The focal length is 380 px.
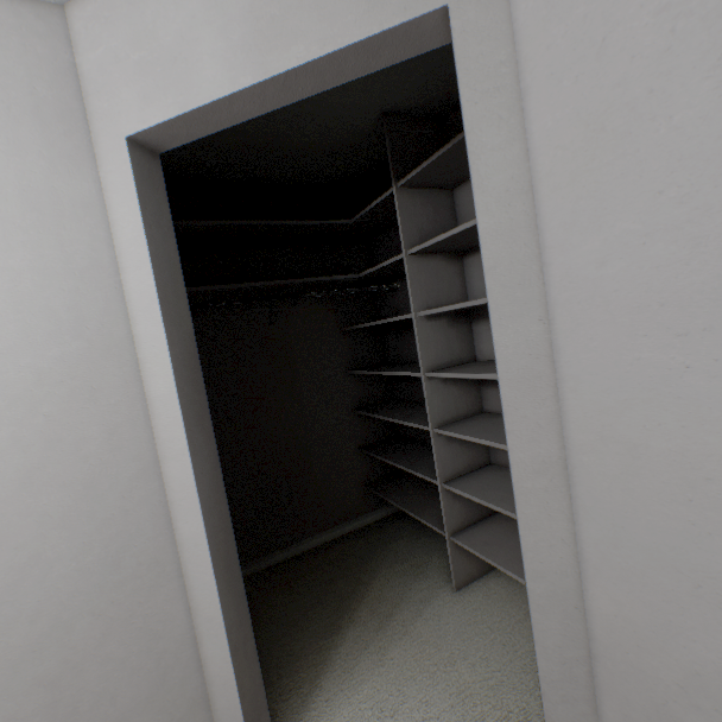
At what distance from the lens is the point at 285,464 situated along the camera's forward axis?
2.63 meters

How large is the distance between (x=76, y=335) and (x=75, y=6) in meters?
0.93

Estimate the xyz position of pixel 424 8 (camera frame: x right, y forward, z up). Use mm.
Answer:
(137, 818, 754)

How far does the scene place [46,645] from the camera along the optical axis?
3.47 feet

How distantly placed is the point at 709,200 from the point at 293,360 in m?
2.34

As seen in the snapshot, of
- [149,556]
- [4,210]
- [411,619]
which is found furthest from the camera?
[411,619]

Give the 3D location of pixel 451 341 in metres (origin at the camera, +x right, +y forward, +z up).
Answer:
(0.49, 2.04, 0.10)

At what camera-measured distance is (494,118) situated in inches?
31.6

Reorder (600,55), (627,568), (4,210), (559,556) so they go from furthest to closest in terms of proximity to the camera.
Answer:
1. (4,210)
2. (559,556)
3. (627,568)
4. (600,55)

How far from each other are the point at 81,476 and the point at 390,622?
1582 mm

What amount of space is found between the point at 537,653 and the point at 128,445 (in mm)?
1235

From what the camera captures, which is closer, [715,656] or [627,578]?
[715,656]

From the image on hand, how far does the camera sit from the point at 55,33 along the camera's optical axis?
3.56 ft

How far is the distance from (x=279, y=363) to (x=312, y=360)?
0.80 feet

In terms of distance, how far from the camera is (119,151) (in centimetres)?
110

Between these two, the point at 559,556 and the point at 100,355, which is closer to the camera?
the point at 559,556

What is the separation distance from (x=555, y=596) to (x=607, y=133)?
968 millimetres

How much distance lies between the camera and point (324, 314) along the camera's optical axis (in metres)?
2.78

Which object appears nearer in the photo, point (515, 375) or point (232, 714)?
point (515, 375)

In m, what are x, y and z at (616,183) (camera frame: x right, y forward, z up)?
(0.44, 0.66, 0.31)

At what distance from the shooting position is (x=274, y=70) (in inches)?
36.7

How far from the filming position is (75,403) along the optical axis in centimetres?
109

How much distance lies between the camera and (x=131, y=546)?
115 cm
